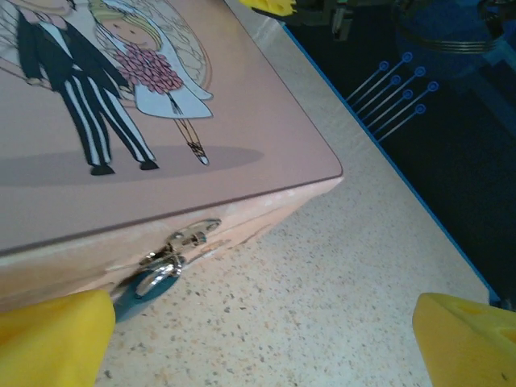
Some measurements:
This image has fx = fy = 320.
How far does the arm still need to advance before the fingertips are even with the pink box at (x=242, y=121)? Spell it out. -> Eight centimetres
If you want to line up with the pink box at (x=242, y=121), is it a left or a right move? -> Left
